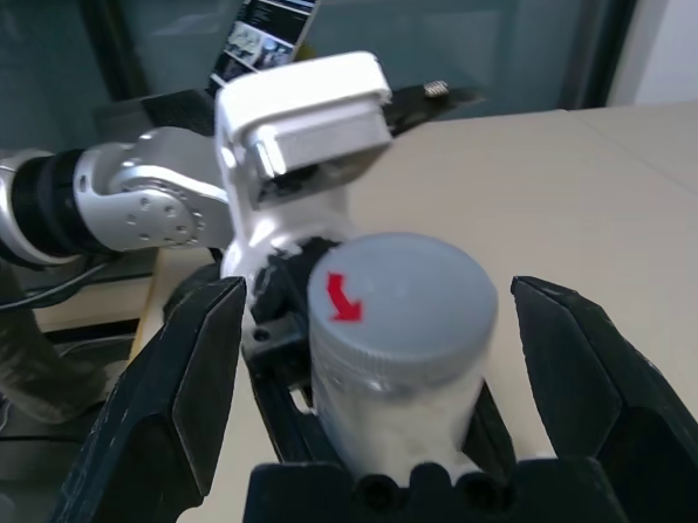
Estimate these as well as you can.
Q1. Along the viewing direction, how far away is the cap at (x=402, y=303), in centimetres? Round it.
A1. Close to 12 cm.

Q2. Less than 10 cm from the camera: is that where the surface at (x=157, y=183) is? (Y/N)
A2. N.

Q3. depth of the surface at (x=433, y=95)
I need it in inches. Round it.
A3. It's roughly 7 in from the lens.

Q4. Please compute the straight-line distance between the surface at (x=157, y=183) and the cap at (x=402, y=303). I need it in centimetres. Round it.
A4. Best guess: 16 cm.

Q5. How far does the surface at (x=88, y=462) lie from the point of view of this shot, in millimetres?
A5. Around 68 mm.

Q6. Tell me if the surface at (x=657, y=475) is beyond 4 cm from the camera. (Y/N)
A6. Y.

